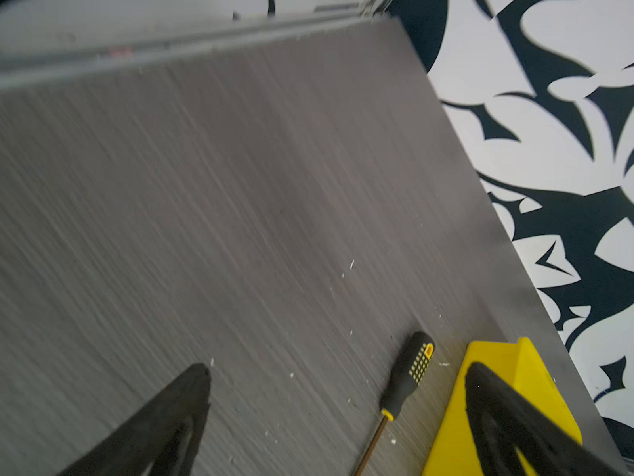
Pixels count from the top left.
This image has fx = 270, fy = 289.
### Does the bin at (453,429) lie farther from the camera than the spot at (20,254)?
Yep

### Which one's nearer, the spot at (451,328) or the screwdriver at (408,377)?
I'd say the screwdriver at (408,377).

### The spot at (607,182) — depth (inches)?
It's roughly 17.0 in from the lens.

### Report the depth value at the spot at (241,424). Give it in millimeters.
That's 212 mm.

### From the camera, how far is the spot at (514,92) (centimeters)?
About 45.1 cm.

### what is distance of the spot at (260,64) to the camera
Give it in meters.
It's about 0.309 m away.

